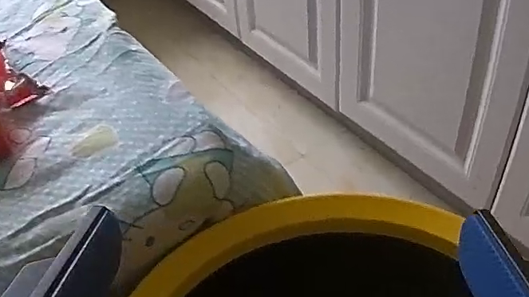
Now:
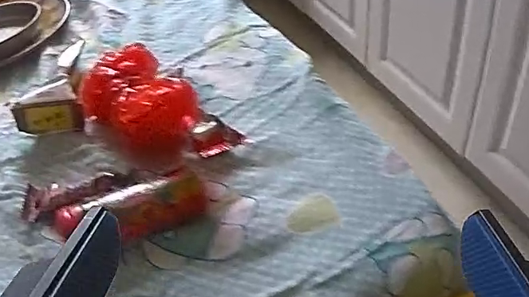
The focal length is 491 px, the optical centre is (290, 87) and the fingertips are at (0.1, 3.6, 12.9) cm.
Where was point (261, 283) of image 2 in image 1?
[44, 203]
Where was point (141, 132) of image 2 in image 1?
out of view
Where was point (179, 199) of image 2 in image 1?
out of view
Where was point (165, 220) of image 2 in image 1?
out of view
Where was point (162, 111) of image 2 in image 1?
out of view
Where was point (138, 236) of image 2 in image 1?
out of view
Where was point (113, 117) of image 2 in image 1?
out of view
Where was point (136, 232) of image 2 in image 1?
out of view
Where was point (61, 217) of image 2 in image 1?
out of view
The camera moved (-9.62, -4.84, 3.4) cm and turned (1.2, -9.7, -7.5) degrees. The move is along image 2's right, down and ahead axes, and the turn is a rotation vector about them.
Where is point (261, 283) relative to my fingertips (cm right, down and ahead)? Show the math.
Match in image 1: (44, 203)
Lens distortion: too large to triangulate
Estimated depth ~ 25.5 cm
Right of the camera ~ -1.6 cm
Down from the camera ~ 10.8 cm
Offset = (right, down, depth) - fingertips = (-1.6, 10.8, 25.5) - (0.1, 3.6, 12.9) = (-1.7, 7.2, 12.6) cm
Between the fingers? no
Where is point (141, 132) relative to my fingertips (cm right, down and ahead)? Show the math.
Match in image 1: out of view, so can't triangulate
Estimated depth ~ 31.4 cm
Right of the camera ~ -9.9 cm
Down from the camera ~ 3.0 cm
Offset = (right, down, depth) - fingertips = (-9.9, 3.0, 31.4) - (0.1, 3.6, 12.9) = (-10.0, -0.6, 18.5) cm
Between the fingers? no
